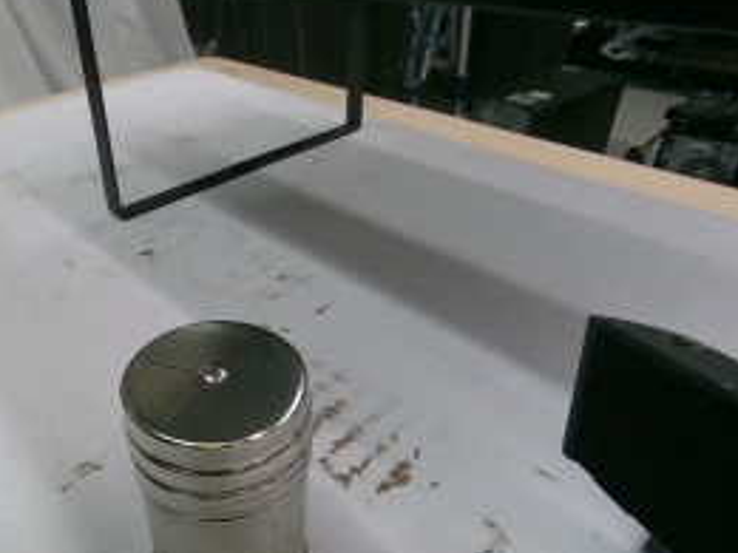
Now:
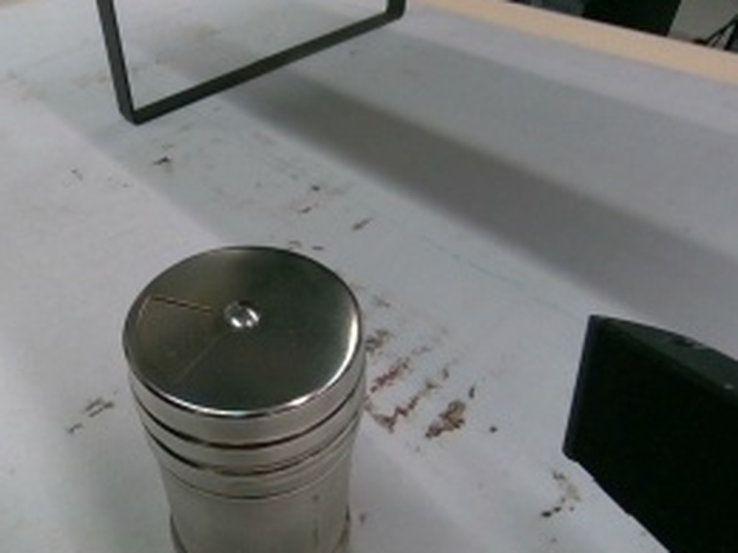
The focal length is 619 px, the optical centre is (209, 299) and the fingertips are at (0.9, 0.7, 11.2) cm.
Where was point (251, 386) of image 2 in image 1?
[220, 424]
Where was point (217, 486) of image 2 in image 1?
[193, 510]
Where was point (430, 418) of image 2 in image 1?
[380, 475]
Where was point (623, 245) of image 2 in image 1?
[547, 328]
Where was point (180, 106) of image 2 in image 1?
[162, 204]
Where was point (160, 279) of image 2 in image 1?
[148, 347]
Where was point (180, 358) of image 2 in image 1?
[165, 405]
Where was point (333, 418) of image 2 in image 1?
[285, 452]
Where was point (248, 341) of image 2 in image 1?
[219, 392]
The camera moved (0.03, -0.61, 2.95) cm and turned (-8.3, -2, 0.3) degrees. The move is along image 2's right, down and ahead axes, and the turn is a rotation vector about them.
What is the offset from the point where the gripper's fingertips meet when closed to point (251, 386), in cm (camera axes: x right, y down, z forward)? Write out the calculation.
Match in image 1: (220, 424)
Lens distortion: small
With the camera's turn undone = (220, 424) rotated by (8.3, 2, -0.3) degrees = (242, 333)
Disparity in y = 333 − 386 = -53 px
Pixels from centre = 333 − 299 = 34 px
Depth = (focal length × move down − pixels from centre × move ahead) / disparity = (619 × (-0.61) − 34 × 2.95) / (-53) = (-377.59 − 100.3) / (-53) = -477.89 / (-53) = 9.0 cm
Right of the camera = (x − centre x) × depth / focal length = (251 − 209) × 9.0 / 619 = 0.6 cm
Down from the camera = (y − centre y) × depth / focal length = (386 − 299) × 9.0 / 619 = 1.3 cm
From the fingertips = (right, down, depth) − fingertips = (0.6, 1.3, 9.0) − (0.9, 0.7, 11.2) = (-0.3, 0.6, -2.2) cm
If I closed now, would that point be between the fingertips? yes
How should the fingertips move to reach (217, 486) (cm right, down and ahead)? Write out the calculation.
Match in image 1: (193, 510)
Lens distortion: small
With the camera's turn undone = (193, 510) rotated by (8.3, 2, -0.3) degrees = (216, 414)
Disparity in y = 414 − 486 = -72 px
Pixels from centre = 414 − 299 = 115 px
Depth = (focal length × move down − pixels from centre × move ahead) / disparity = (619 × (-0.61) − 115 × 2.95) / (-72) = (-377.59 − 339.25) / (-72) = -716.84 / (-72) = 10.0 cm
Right of the camera = (x − centre x) × depth / focal length = (217 − 209) × 10.0 / 619 = 0.1 cm
Down from the camera = (y − centre y) × depth / focal length = (486 − 299) × 10.0 / 619 = 3.0 cm
From the fingertips = (right, down, depth) − fingertips = (0.1, 3.0, 10.0) − (0.9, 0.7, 11.2) = (-0.8, 2.3, -1.2) cm
If I closed now, would that point be between the fingertips? no
